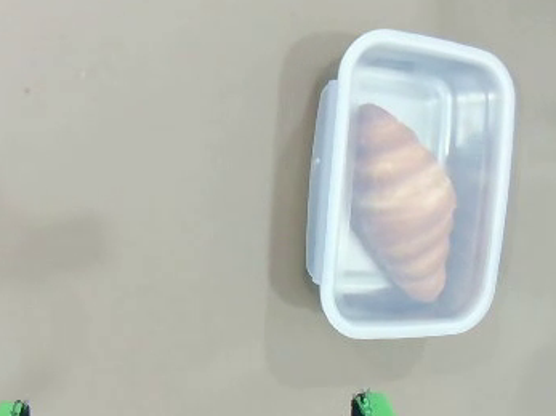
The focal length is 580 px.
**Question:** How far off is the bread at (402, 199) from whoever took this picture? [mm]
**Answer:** 414 millimeters

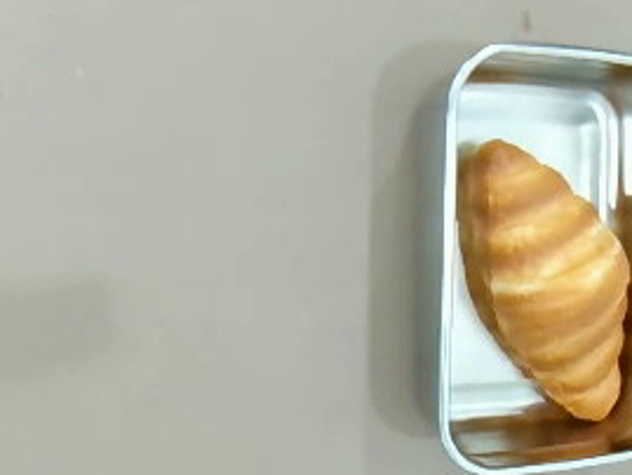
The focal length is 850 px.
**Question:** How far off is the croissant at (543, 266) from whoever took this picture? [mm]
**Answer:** 364 millimeters

